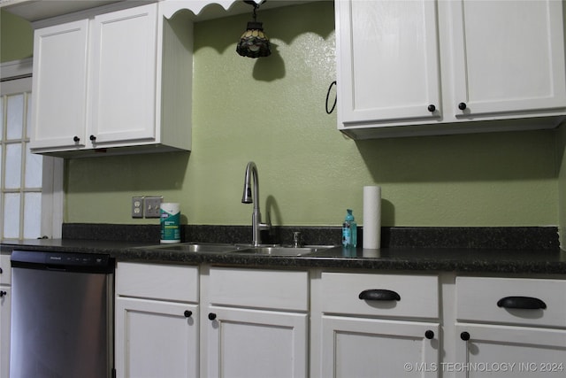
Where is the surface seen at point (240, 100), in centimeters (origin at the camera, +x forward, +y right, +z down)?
(225, -23, -48)

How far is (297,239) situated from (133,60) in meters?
1.26

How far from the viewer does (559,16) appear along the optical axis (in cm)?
149

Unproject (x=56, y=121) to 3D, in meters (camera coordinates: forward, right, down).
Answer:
(2.30, -1.27, -0.38)

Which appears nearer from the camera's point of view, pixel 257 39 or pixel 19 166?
pixel 257 39

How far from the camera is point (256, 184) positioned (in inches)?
80.4

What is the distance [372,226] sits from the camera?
1793 millimetres

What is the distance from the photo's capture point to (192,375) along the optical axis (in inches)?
63.1

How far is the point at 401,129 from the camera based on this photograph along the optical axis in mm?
1849

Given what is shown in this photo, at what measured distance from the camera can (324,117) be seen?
2074mm

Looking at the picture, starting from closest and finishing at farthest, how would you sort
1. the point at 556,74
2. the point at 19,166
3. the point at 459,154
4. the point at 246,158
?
1. the point at 556,74
2. the point at 459,154
3. the point at 246,158
4. the point at 19,166

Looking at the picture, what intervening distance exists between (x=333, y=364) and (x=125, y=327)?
904mm

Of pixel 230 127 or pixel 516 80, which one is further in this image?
pixel 230 127

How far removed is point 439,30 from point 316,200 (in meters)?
0.93

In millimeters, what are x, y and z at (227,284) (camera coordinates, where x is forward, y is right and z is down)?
(1570, -211, 365)

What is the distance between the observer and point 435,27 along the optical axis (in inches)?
63.6

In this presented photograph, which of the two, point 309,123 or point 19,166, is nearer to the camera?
point 309,123

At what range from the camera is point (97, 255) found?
1802 millimetres

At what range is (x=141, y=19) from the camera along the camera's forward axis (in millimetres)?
2139

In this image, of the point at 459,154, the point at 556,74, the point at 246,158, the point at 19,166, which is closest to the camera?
the point at 556,74

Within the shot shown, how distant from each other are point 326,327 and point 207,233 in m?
1.01

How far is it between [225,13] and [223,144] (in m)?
0.72

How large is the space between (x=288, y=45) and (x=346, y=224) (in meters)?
0.99
